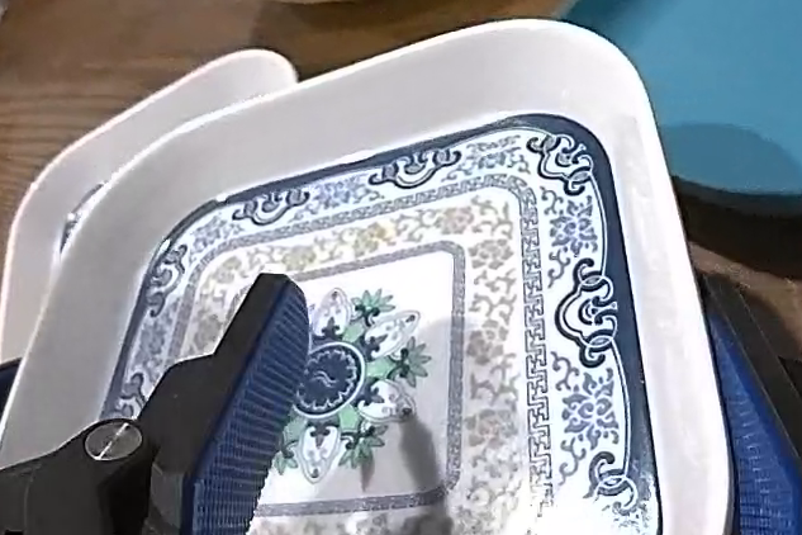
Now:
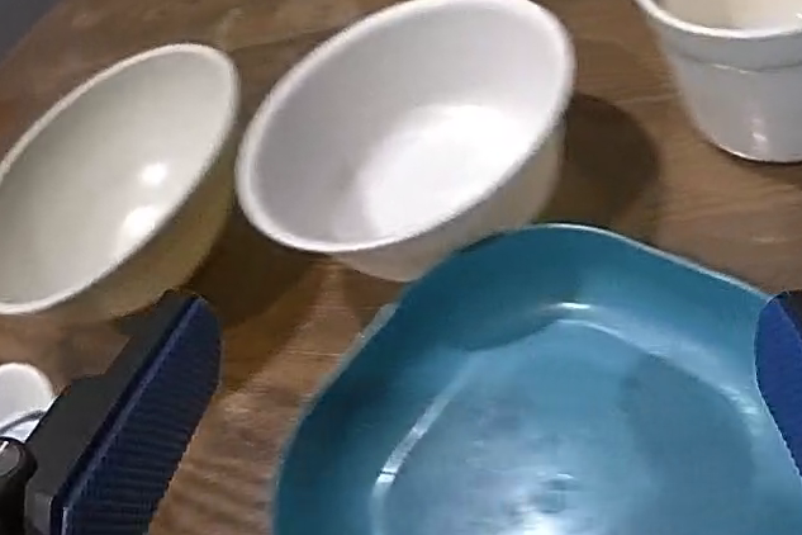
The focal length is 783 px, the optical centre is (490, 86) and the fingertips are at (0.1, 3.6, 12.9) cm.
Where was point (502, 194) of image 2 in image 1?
out of view
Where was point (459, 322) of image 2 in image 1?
out of view
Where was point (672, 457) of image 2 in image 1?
out of view
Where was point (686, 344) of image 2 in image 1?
out of view
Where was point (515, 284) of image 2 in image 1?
out of view
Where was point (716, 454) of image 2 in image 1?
out of view
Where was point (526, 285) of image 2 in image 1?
out of view
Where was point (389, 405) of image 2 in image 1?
[619, 24]
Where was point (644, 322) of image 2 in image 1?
out of view
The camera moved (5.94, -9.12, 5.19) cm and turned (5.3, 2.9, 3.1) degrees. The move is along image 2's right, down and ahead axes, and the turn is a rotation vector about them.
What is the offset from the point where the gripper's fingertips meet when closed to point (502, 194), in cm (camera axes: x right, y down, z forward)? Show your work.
In image 1: out of view, so can't triangulate
Estimated depth: about 21.3 cm
Right of the camera = (x - centre x) * depth / focal length = (502 - 490) * 21.3 / 783 = 0.3 cm
Down from the camera = (y - centre y) * depth / focal length = (194 - 86) * 21.3 / 783 = 2.9 cm
Offset = (right, down, depth) - fingertips = (0.3, 2.9, 21.3) - (0.1, 3.6, 12.9) = (0.2, -0.7, 8.4) cm
Is that point where the fingertips would close? no
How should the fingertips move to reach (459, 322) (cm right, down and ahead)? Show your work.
In image 1: out of view, so can't triangulate
Estimated depth: about 22.2 cm
Right of the camera: about -0.9 cm
Down from the camera: about 6.9 cm
Offset = (right, down, depth) - fingertips = (-0.9, 6.9, 22.2) - (0.1, 3.6, 12.9) = (-1.0, 3.3, 9.3) cm
Is that point where the fingertips would close? no
